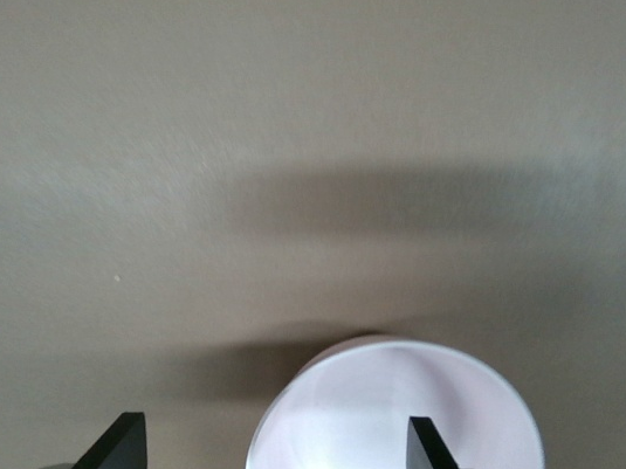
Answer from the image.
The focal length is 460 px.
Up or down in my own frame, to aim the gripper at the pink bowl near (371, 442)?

down

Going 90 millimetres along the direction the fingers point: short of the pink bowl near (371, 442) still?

nope

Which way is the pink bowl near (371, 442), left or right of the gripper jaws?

right

